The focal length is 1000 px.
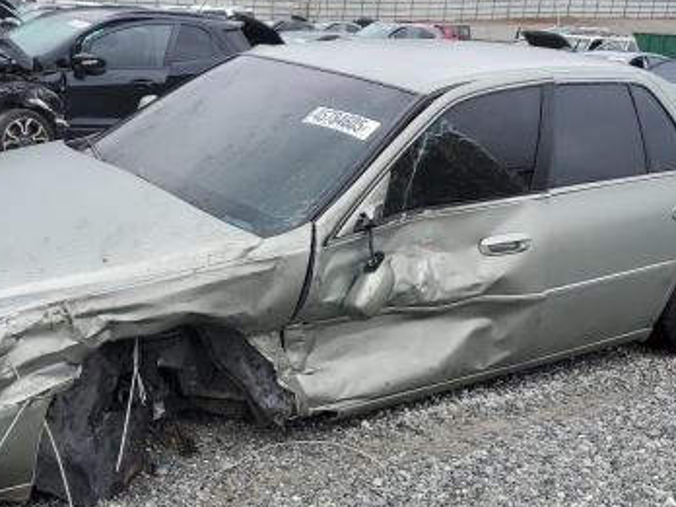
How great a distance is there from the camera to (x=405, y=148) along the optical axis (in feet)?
12.9

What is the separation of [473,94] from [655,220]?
1.18 meters

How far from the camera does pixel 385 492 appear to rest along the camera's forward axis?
3.60 m

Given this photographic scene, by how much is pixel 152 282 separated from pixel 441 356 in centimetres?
136

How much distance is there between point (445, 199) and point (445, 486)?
1.14 m

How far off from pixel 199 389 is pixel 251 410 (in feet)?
0.70

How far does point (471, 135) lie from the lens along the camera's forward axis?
4.22 meters

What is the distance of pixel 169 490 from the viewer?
346 cm

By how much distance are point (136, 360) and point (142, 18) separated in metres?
7.29

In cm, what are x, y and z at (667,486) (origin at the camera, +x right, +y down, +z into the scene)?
(126, 90, 387)

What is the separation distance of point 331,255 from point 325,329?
0.29 m

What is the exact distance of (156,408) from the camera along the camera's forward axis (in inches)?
143

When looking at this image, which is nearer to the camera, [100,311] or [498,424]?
[100,311]

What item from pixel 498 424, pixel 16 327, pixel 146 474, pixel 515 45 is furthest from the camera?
pixel 515 45

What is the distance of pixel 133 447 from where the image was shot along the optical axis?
3.45 meters

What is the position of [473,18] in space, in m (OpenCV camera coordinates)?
(9.02, -15.72, 68.93)

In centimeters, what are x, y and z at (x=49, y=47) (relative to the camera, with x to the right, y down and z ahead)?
(-279, -199, 970)

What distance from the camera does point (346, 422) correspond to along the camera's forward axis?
13.6 feet

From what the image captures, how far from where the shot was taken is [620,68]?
5040 mm

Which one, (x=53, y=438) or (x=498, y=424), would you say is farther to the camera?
(x=498, y=424)

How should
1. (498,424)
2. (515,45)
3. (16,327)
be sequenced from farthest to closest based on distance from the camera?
(515,45) → (498,424) → (16,327)

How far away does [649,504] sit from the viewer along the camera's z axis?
3.72 metres

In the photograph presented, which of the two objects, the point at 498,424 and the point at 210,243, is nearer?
the point at 210,243
